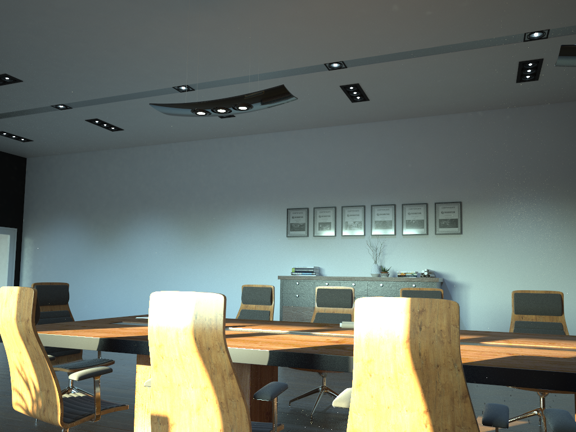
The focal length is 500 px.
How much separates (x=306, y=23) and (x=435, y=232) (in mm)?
3823

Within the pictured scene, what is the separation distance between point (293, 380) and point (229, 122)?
4337mm

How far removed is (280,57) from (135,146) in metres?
4.94

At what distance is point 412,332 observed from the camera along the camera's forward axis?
1.87m

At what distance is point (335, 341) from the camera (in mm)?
3139

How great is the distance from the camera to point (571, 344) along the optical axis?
125 inches

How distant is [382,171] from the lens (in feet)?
25.8

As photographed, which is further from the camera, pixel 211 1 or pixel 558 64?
pixel 211 1

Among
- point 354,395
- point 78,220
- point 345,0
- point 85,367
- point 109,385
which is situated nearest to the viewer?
point 354,395

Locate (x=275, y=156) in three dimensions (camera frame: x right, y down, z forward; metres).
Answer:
(-0.21, -1.42, 8.58)

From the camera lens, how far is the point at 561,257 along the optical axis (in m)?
6.85

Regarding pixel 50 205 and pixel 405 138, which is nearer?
pixel 405 138

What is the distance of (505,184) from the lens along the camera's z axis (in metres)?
7.19

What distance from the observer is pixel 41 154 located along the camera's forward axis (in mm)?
10503

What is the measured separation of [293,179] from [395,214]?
6.04 feet

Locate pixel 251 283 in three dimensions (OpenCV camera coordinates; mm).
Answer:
(-633, 769, 8567)

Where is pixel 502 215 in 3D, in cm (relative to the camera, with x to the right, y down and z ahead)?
(308, -34, 717)

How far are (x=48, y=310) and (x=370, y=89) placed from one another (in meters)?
4.70

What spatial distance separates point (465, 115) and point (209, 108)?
192 inches

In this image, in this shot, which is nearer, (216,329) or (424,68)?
(216,329)

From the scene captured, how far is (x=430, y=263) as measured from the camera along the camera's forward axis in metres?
7.48

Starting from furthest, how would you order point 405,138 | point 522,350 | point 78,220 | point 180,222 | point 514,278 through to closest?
1. point 78,220
2. point 180,222
3. point 405,138
4. point 514,278
5. point 522,350

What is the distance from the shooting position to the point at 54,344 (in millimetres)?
3282
